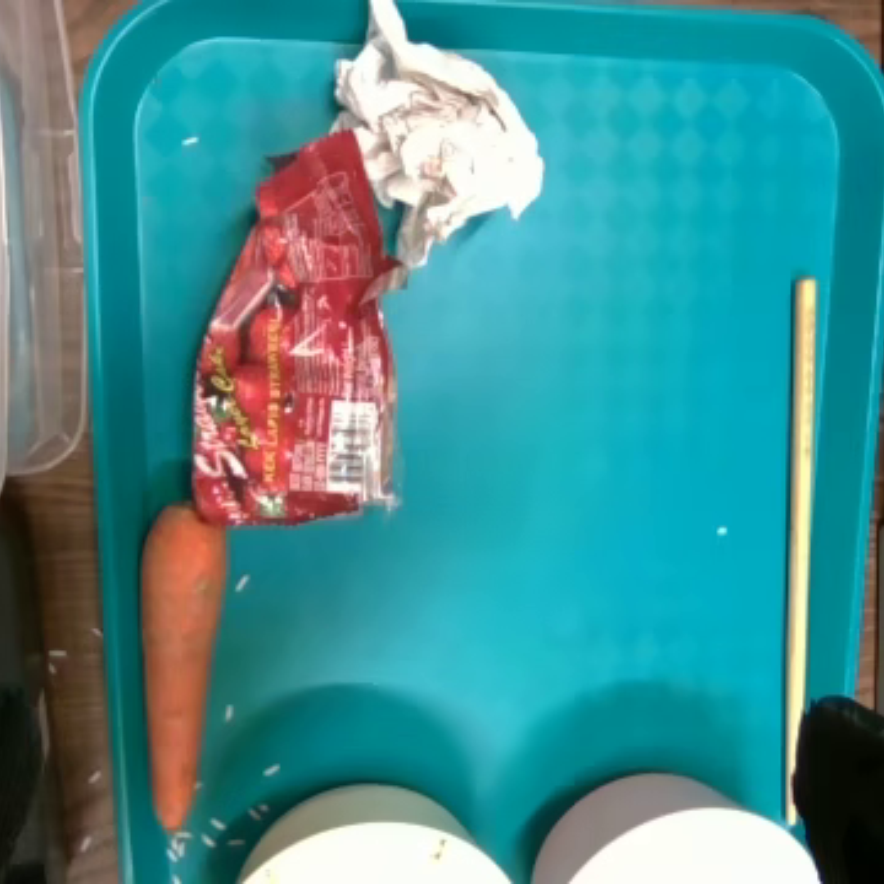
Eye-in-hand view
### how long the snack wrapper near (295, 379) in real life
(in mm) Return JSON.
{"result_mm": 125}

### What gripper opening do I need for the carrot near (185, 543)? (in mm) Return JSON.
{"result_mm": 22}

### Not the length, the width: how wide is the snack wrapper near (295, 379)? (in mm) Return JSON.
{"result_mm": 61}

### Between the snack wrapper near (295, 379) and the tray near (497, 647), which is nearer the lens? Return JSON.
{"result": "snack wrapper"}

